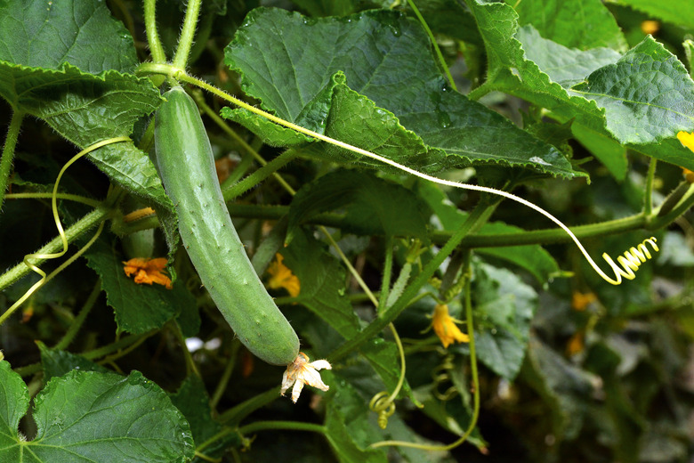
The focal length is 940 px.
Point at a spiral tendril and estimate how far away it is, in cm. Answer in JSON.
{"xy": [631, 260], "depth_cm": 48.9}
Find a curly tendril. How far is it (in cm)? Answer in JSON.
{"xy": [391, 163], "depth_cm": 44.9}
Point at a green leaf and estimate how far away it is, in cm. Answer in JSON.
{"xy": [375, 91], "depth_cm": 53.0}
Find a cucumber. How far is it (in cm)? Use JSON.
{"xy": [216, 231], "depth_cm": 42.9}
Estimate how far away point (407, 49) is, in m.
0.539
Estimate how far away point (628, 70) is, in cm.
49.5
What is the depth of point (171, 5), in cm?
57.8
